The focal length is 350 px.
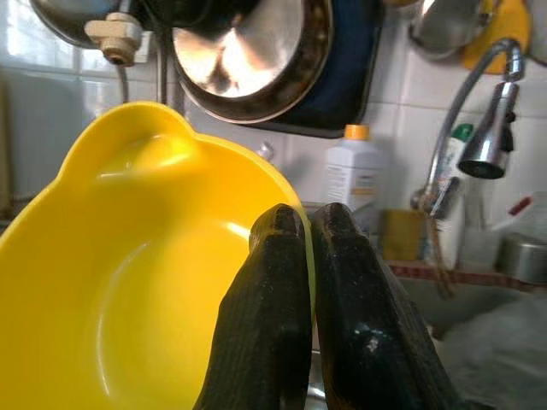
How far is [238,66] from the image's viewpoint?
0.518 m

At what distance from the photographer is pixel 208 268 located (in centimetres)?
15.0

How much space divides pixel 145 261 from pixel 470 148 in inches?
15.21

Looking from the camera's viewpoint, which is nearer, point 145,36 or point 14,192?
point 145,36

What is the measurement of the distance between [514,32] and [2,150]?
0.874m

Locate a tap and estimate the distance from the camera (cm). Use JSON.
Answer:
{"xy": [487, 137], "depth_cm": 39.0}

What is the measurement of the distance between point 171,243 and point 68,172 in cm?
5.2

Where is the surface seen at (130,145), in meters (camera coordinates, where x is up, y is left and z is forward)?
(0.024, 0.063, 0.152)

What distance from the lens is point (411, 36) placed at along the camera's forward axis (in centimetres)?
54.4

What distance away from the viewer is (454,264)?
57.6 centimetres

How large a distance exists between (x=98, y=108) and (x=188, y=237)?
0.560m

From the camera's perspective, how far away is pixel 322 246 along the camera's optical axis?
0.077 metres

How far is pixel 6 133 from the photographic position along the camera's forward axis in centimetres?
61.2

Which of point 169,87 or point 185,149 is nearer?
point 185,149

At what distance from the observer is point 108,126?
140 mm

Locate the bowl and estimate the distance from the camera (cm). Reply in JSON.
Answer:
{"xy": [129, 273], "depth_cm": 16.0}

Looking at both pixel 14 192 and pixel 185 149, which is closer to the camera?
pixel 185 149

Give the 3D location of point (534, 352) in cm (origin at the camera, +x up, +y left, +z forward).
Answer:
(-20.6, -35.6, 46.5)

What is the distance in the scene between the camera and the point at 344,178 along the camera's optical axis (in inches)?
20.81
